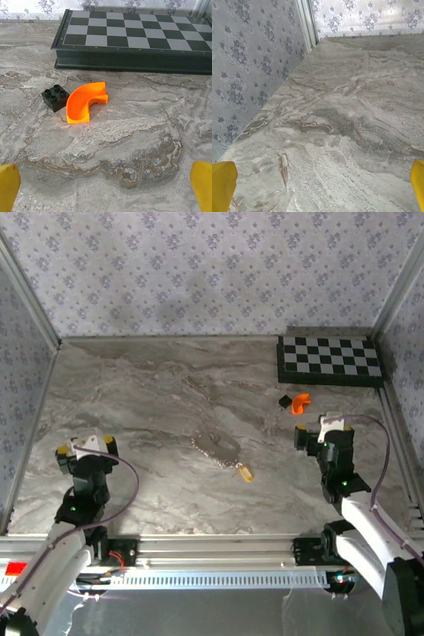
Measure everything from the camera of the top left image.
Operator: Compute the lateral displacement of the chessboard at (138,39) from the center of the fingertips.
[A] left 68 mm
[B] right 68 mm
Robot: [B] right 68 mm
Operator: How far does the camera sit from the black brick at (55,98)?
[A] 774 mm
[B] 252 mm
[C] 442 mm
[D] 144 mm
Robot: [B] 252 mm
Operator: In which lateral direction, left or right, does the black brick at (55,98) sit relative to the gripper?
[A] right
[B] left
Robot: [B] left
